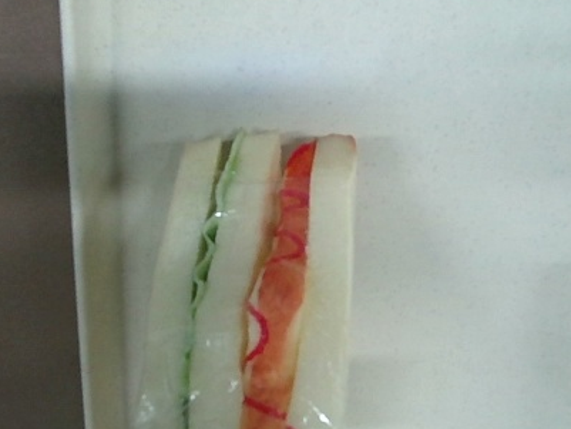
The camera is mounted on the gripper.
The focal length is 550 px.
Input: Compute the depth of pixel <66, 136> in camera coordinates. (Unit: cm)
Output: It's about 17.7 cm away.
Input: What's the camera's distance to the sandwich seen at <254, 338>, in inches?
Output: Close to 4.8 in.
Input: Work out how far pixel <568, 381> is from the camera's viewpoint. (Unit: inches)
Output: Maybe 7.7 in.
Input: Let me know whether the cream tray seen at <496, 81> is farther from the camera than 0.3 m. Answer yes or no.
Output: No
